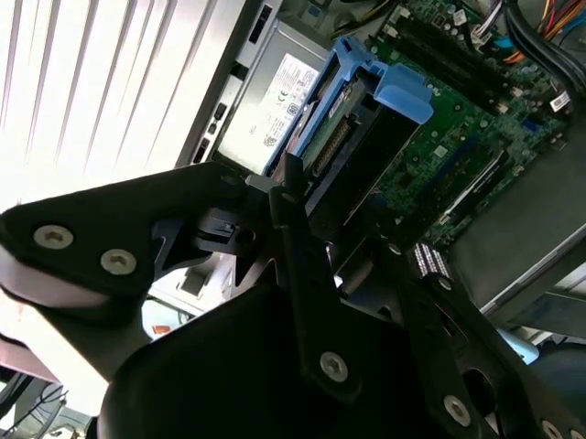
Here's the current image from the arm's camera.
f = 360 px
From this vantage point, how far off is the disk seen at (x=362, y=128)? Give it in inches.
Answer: 4.8 in
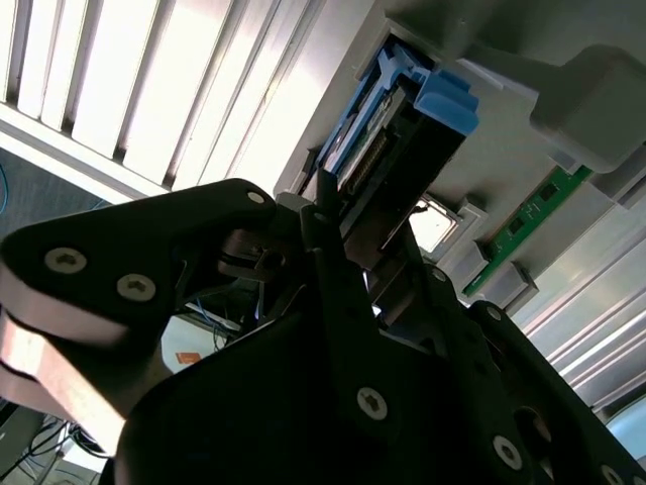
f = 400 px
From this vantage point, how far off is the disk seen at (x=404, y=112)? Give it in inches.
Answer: 4.9 in
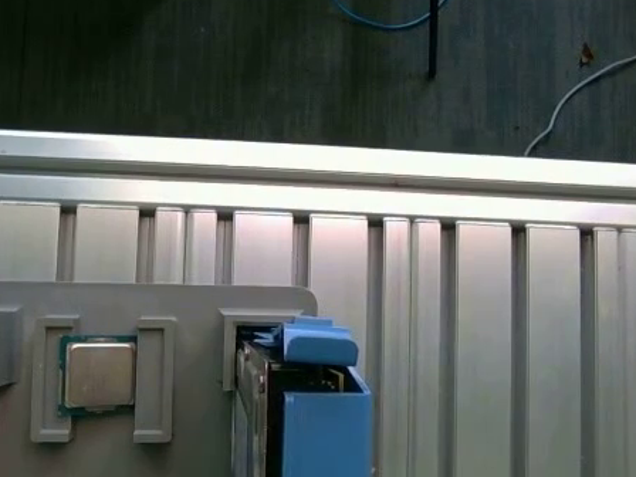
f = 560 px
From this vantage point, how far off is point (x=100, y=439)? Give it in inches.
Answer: 10.0 in
